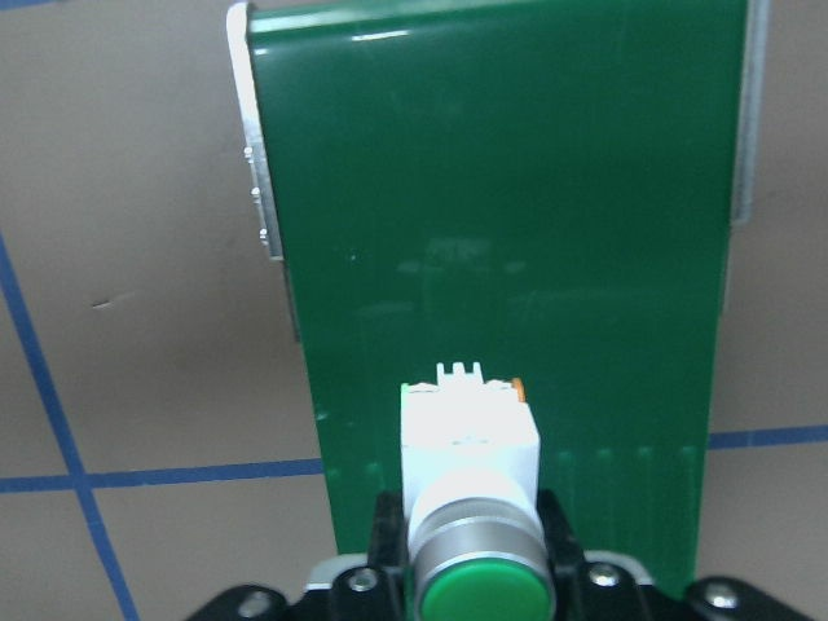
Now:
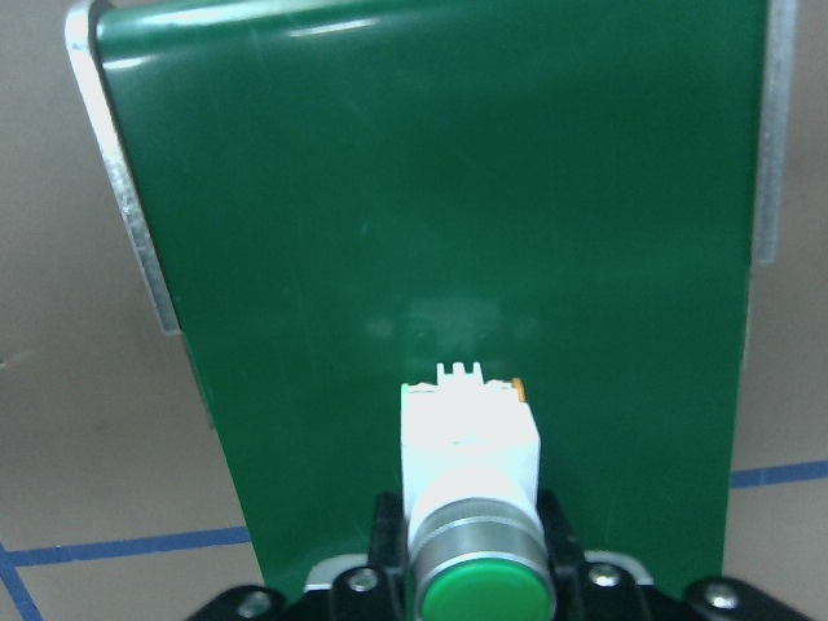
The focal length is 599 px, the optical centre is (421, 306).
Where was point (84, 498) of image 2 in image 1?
[160, 427]
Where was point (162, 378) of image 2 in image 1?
[239, 322]
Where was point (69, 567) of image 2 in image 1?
[138, 491]
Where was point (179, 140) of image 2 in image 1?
[302, 109]
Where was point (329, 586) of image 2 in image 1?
on the gripper
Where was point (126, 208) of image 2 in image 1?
[255, 158]
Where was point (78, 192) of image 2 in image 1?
[189, 160]
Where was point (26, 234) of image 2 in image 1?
[142, 193]
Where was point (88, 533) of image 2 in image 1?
[160, 460]
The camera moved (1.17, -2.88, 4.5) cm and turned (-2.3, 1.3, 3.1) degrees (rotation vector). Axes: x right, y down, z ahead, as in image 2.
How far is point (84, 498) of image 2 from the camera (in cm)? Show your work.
In image 1: (160, 427)
Lens distortion: small
Corrected for the turn = (160, 427) rotated by (2.3, -1.3, -3.1) degrees = (152, 418)
Disparity in y = 418 - 498 = -80 px
Pixels from centre = 418 - 306 = 112 px
Depth = (focal length * move down - pixels from centre * move ahead) / disparity = (599 * (-2.88) - 112 * 4.5) / (-80) = (-1725.12 - 504) / (-80) = -2229.12 / (-80) = 27.9 cm
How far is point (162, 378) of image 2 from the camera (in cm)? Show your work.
In image 1: (239, 322)
Lens distortion: small
Corrected for the turn = (239, 322) rotated by (2.3, -1.3, -3.1) degrees = (225, 308)
Disparity in y = 308 - 378 = -70 px
Pixels from centre = 308 - 306 = 2 px
Depth = (focal length * move down - pixels from centre * move ahead) / disparity = (599 * (-2.88) - 2 * 4.5) / (-70) = (-1725.12 - 9) / (-70) = -1734.12 / (-70) = 24.8 cm
